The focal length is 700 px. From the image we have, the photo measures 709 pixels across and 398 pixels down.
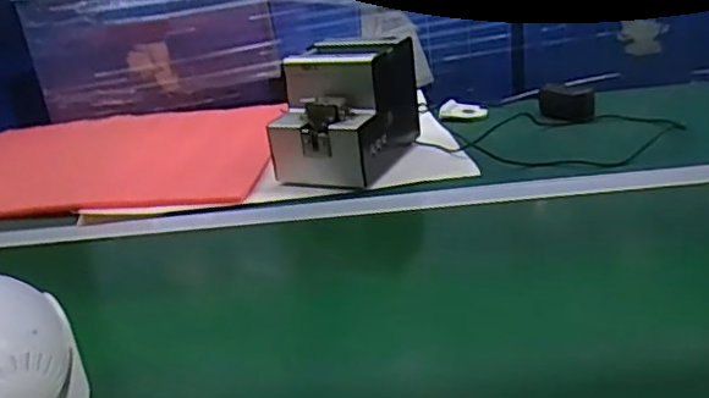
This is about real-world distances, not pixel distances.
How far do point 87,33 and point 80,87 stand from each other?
0.096m

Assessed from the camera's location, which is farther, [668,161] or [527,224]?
[527,224]

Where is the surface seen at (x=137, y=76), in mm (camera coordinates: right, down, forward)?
(-369, -209, 1187)

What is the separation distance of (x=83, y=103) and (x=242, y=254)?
405 mm

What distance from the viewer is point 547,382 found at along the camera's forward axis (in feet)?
4.121

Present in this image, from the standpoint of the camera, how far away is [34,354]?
428 mm

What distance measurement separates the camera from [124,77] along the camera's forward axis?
1.189 metres

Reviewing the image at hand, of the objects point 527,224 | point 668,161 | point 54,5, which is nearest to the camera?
point 668,161

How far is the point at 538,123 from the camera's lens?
989 mm

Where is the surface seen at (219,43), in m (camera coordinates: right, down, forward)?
(-0.229, -0.264, 1.183)

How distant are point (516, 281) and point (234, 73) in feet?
2.049

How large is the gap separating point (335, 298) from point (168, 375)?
1.194 feet

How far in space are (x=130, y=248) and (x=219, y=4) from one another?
49.1 cm

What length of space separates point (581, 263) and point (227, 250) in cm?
69.7

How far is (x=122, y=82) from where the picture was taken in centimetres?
119.3

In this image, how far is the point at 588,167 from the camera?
32.18 inches

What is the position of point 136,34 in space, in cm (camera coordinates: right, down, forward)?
(-36.2, -27.3, 115.7)

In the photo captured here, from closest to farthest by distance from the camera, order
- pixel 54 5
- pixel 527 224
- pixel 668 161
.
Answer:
pixel 668 161
pixel 54 5
pixel 527 224

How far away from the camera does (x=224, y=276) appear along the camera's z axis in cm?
138.0

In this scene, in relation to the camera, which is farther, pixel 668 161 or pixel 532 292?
pixel 532 292

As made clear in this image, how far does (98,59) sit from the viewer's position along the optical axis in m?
1.173

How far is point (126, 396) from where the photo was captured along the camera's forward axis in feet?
4.425

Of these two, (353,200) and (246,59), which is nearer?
(353,200)
